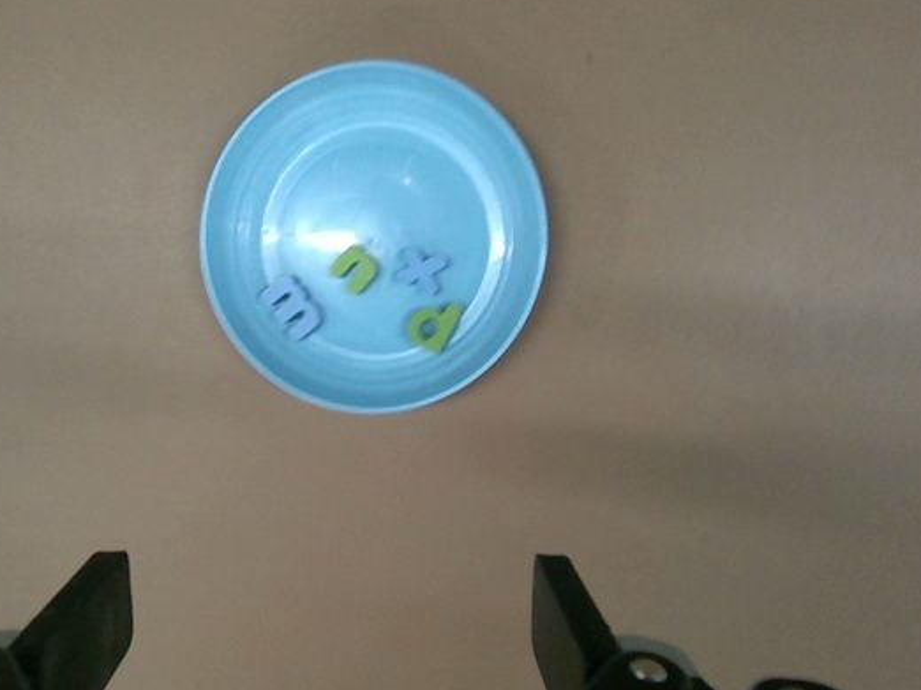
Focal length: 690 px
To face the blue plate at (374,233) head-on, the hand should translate 10 mm to the right and 100 mm up.
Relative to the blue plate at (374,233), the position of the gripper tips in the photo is lower.
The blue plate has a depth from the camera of 411 mm.
